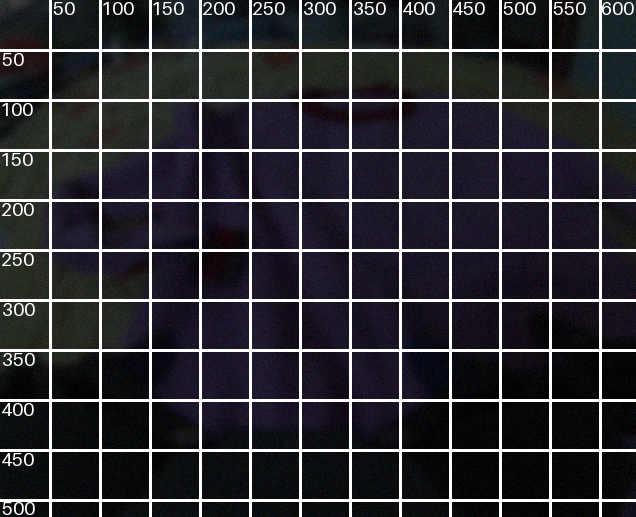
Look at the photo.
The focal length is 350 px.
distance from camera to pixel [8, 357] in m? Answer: 0.205
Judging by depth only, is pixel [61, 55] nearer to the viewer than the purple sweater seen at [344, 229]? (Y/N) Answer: N
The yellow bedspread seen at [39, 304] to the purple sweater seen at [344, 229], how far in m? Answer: 0.284
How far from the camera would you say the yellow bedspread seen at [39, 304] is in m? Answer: 0.243
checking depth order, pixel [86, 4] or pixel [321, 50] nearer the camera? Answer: pixel [321, 50]
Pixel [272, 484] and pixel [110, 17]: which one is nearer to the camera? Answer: pixel [272, 484]
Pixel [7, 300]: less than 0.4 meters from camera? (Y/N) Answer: Y
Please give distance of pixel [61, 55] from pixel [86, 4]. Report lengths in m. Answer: 0.644
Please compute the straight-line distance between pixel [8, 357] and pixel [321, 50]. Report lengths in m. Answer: 0.730
